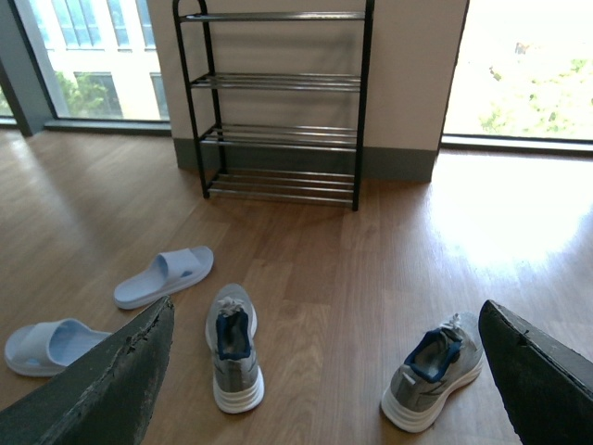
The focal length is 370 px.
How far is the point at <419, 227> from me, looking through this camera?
about 107 centimeters
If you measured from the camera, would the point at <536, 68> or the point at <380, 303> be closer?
the point at <380, 303>
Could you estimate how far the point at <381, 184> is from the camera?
about 130 centimeters
